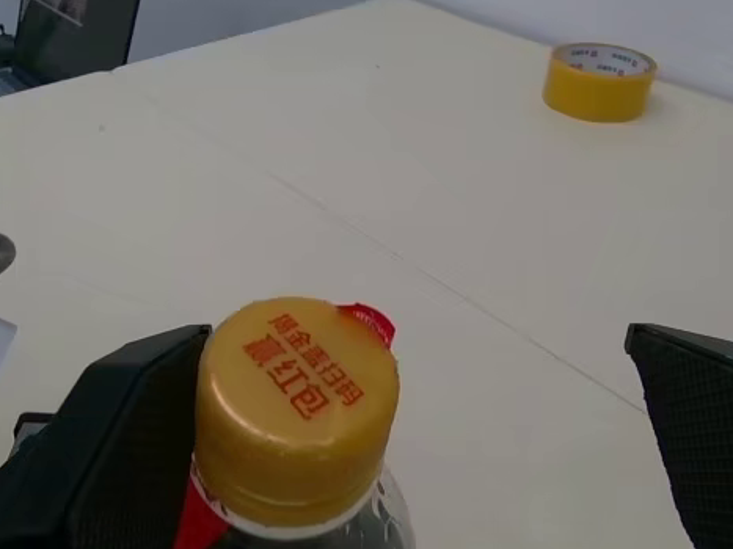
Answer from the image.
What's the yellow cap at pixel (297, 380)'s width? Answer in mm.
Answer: 29mm
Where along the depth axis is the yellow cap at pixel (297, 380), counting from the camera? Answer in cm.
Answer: 9.1cm
